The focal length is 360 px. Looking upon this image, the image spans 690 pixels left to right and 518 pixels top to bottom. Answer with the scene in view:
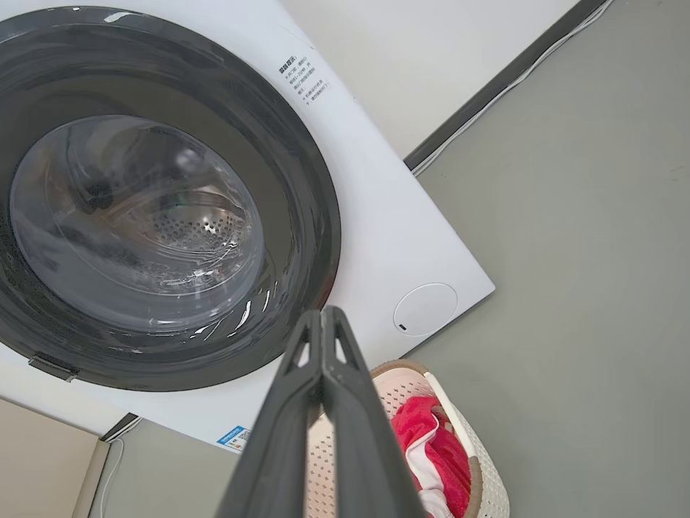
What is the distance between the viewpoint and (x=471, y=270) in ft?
1.741

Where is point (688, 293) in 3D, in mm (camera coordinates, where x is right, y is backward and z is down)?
(387, -413, 39)

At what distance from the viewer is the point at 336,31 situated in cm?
71.0

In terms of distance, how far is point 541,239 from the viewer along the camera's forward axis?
58.3cm

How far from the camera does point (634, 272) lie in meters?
0.466

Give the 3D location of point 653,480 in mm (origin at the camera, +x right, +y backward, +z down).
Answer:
(298, -346, 214)

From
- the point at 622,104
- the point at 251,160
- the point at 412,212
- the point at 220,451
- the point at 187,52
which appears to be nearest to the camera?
the point at 187,52

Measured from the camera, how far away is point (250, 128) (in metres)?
0.348

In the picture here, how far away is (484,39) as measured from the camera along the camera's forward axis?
0.791 metres

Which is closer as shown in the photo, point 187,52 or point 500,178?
point 187,52

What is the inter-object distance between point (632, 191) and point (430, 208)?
1.024ft

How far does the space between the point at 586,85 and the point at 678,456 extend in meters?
0.657

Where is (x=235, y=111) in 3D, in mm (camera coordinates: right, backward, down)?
(-108, -336, -144)

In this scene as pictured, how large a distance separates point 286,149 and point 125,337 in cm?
35.1

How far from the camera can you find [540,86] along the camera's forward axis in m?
0.802

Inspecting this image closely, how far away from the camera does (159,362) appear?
1.612 ft

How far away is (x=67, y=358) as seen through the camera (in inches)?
17.26

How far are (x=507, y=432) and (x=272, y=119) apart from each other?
18.33 inches

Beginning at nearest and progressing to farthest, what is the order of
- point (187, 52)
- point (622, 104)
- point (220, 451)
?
point (187, 52)
point (622, 104)
point (220, 451)

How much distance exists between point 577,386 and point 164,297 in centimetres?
54.4

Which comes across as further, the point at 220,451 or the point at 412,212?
the point at 220,451

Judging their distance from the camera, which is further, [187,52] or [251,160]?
[251,160]

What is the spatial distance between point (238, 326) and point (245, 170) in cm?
22.8
